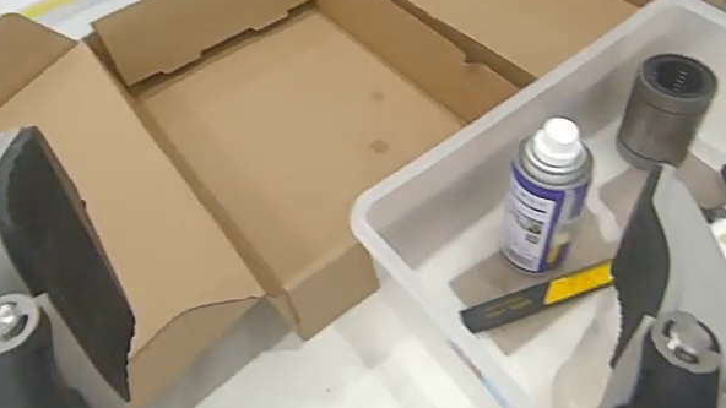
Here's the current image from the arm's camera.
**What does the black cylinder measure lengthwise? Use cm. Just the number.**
8.3

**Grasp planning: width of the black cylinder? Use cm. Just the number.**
4.9

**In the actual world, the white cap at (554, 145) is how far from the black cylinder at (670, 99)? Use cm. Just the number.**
12.6

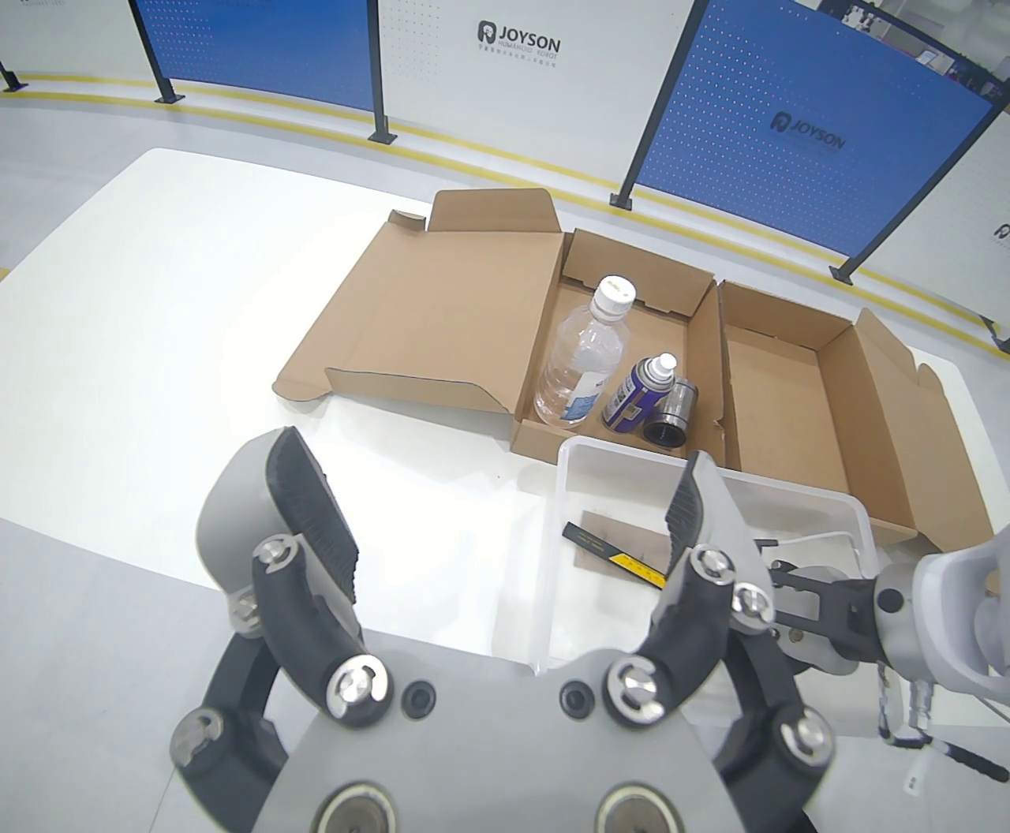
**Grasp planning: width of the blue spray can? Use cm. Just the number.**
4.0

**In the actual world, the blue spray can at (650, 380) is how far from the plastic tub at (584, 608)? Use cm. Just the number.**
22.7

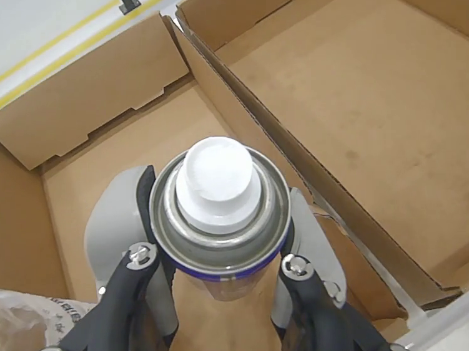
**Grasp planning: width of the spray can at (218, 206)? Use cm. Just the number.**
5.0

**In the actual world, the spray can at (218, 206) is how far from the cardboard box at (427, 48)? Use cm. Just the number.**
29.4

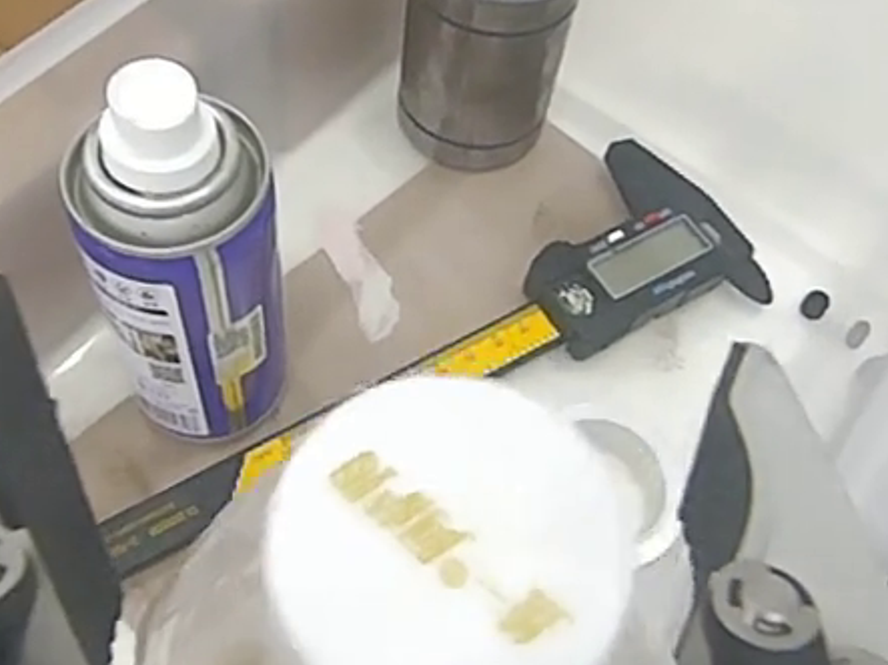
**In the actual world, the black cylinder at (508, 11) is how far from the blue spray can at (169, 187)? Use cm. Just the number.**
12.9

